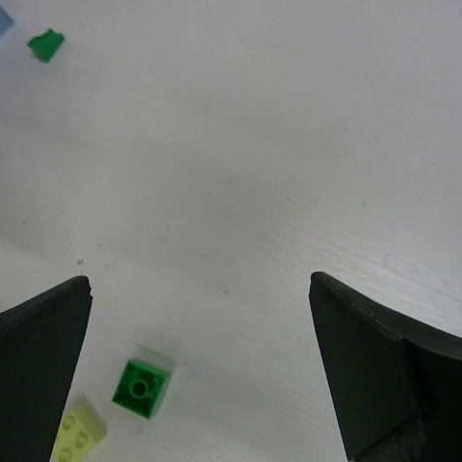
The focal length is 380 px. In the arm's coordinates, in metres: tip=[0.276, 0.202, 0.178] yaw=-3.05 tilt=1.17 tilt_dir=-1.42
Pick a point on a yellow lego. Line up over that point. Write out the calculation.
Yellow lego: at (81, 432)
Spot straight below the gripper: (238, 314)
Offset right in the image: about -0.116 m
Offset up in the image: about -0.084 m
Image right, in the arm's axes = (cos(yaw), sin(yaw)) = (cos(-3.05), sin(-3.05)) = (-0.996, -0.091)
Image up, in the arm's axes = (-sin(yaw), cos(yaw)) = (0.091, -0.996)
Move = offset right * image right + offset up * image up = -0.116 * (-0.996, -0.091) + (-0.084) * (0.091, -0.996) = (0.108, 0.094) m
Goal = tip + move = (0.276, 0.202) + (0.108, 0.094) = (0.384, 0.296) m
Length of the move = sqrt(0.108^2 + 0.094^2) = 0.143 m
Lined up already (within 0.02 m)? 0.143 >= 0.02, so no
